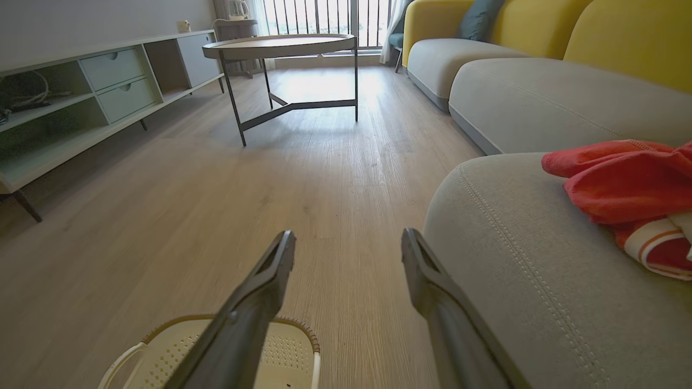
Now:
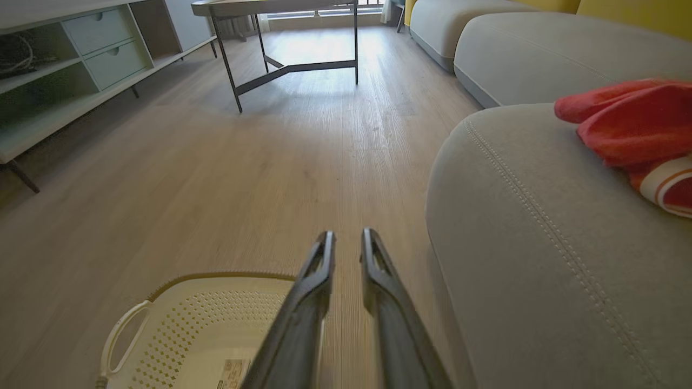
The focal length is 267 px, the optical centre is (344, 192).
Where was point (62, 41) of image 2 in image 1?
[78, 77]
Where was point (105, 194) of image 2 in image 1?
[105, 226]
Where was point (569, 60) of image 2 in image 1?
[557, 106]
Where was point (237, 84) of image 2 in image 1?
[242, 120]
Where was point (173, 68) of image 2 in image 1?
[181, 103]
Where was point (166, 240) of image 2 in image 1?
[164, 275]
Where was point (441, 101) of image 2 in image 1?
[438, 139]
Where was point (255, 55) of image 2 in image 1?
[261, 92]
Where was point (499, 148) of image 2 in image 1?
[490, 198]
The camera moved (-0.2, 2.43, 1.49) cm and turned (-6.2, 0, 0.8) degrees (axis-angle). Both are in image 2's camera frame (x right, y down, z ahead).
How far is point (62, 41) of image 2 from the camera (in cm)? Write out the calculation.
In image 1: (78, 77)
Lens distortion: too large to triangulate
Depth ~ 103.3 cm
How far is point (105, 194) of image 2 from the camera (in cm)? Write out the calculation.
In image 1: (105, 226)
Lens distortion: too large to triangulate
Depth ~ 90.8 cm
